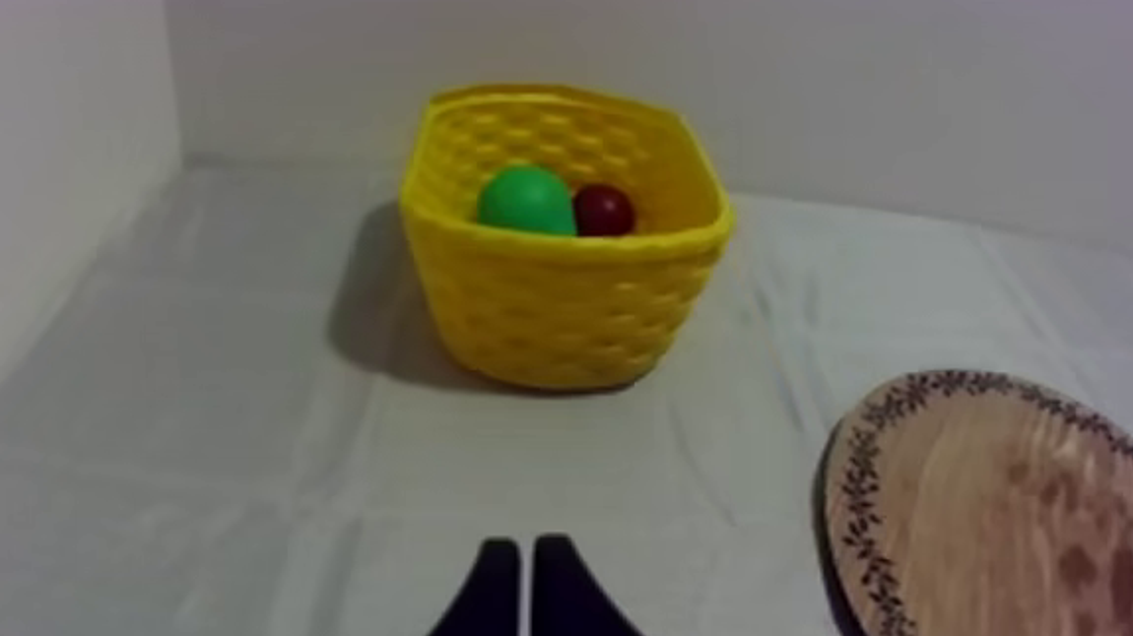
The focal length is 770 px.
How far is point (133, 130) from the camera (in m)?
0.604
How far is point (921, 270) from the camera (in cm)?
58.5
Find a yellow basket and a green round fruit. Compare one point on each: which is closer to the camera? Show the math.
Yellow basket: at (560, 308), depth ≈ 40.0 cm
Green round fruit: at (525, 203), depth ≈ 50.9 cm
Compare the depths: 40.0 < 50.9
Answer: yellow basket
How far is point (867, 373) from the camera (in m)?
0.475
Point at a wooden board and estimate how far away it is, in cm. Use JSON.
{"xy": [998, 497], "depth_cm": 37.7}
